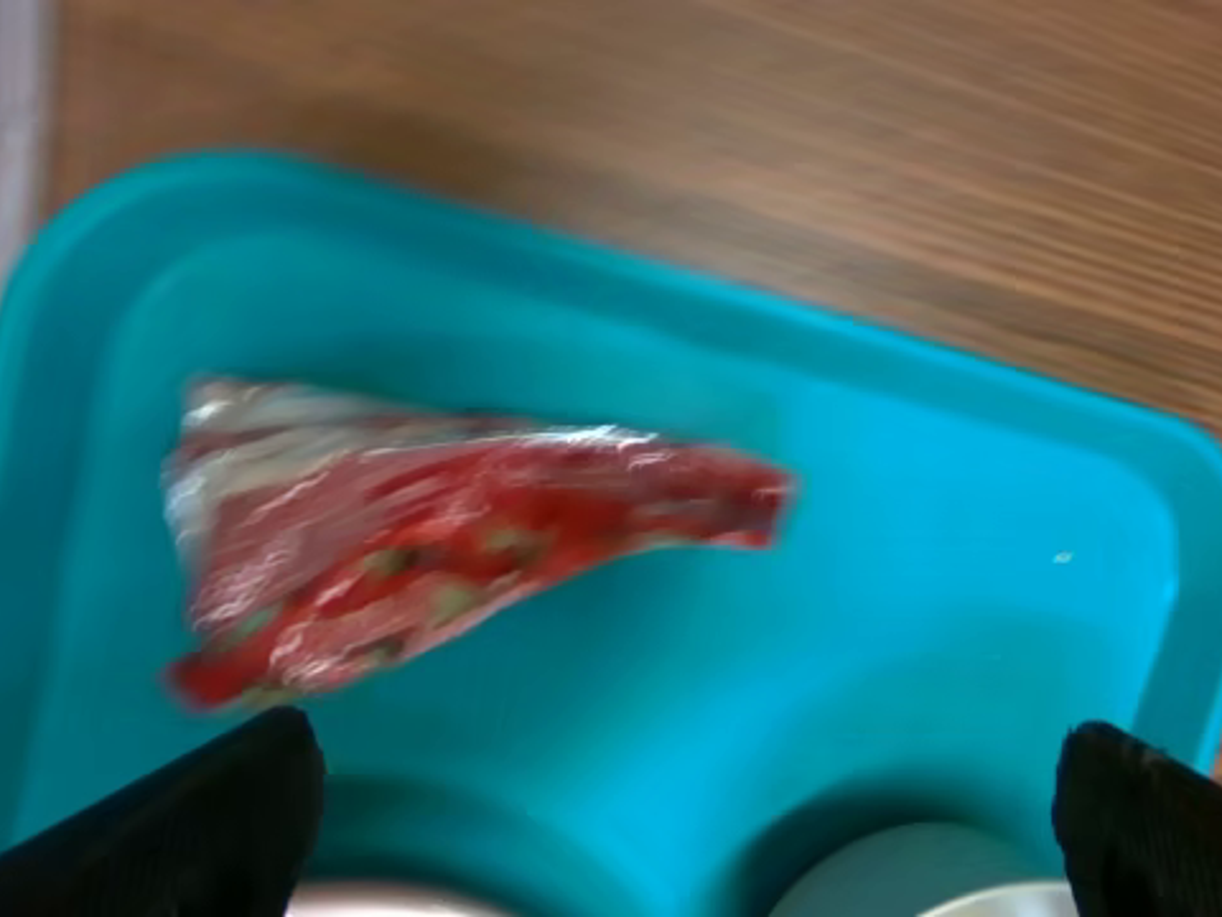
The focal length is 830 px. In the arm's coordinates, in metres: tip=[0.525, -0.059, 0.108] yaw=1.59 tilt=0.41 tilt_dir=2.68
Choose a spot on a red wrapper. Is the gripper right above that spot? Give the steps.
Red wrapper: at (375, 520)
Where the gripper would land: (598, 559)
Offset right in the picture ≈ -0.047 m
Offset up in the picture ≈ 0.014 m
Picture right, in the arm's axes = (cos(yaw), sin(yaw)) = (cos(1.59), sin(1.59)) = (-0.019, 1.000)
Picture up, in the arm's axes = (-sin(yaw), cos(yaw)) = (-1.000, -0.019)
Move = offset right × picture right + offset up × picture up = -0.047 × (-0.019, 1.000) + 0.014 × (-1.000, -0.019) = (-0.013, -0.047) m
Goal = tip + move = (0.525, -0.059) + (-0.013, -0.047) = (0.512, -0.106) m
Length of the move = √((-0.013)² + (-0.047)²) = 0.049 m
Lined up (within 0.02 m)? 0.049 ≥ 0.02, so no
